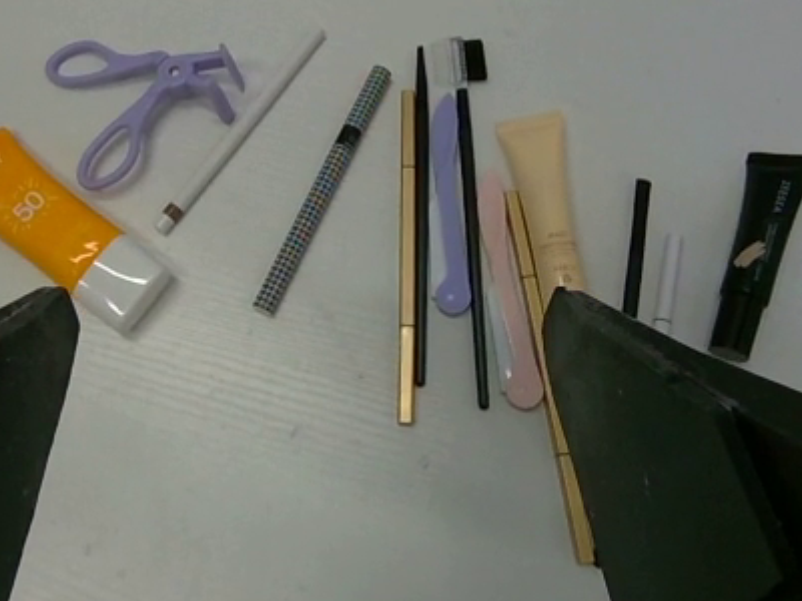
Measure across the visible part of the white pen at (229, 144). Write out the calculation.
Real span ≈ 12.6 cm
Opposite edges: (158, 231), (322, 31)
Apparent span = √((322 - 158)² + (231 - 31)²) = 259 px
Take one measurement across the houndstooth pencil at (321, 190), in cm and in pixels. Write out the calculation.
Real span ≈ 12.8 cm
Opposite edges: (261, 312), (383, 68)
Apparent span = √((383 - 261)² + (312 - 68)²) = 273 px
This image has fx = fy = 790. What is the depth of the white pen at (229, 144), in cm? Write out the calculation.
Depth = focal length · real span / apparent span = 790 · 12.6 / 259 = 38.4 cm
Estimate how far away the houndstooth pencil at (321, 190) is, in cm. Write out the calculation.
Depth = focal length · real span / apparent span = 790 · 12.8 / 273 = 37.0 cm
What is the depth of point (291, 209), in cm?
35.8
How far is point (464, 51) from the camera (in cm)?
37.8
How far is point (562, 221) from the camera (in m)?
0.337
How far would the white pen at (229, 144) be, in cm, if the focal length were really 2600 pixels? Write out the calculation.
Depth = focal length · real span / apparent span = 2600 · 12.6 / 259 = 126.5 cm
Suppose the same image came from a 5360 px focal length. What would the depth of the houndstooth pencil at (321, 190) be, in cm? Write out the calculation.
Depth = focal length · real span / apparent span = 5360 · 12.8 / 273 = 251.3 cm
